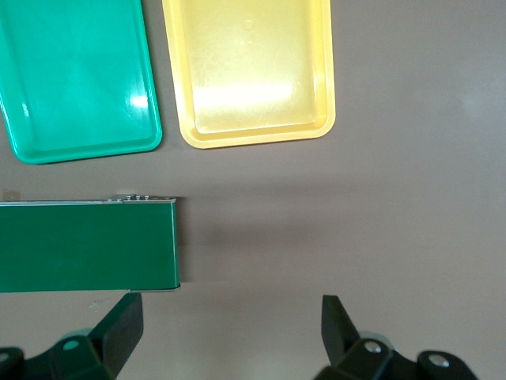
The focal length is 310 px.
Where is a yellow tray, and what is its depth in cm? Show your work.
Location: (251, 59)
Opposite edges: (173, 74), (332, 66)
Size in pixels = sqrt((332 - 173)^2 + (74 - 66)^2) = 159 px
Real size: about 26.2 cm
Depth = focal length * real size / size in pixels = 310 * 26.2 / 159 = 51.1 cm
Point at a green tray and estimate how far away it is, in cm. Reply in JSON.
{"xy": [77, 98], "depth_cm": 51.9}
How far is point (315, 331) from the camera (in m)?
0.622
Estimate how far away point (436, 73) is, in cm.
53.7
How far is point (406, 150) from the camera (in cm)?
56.0
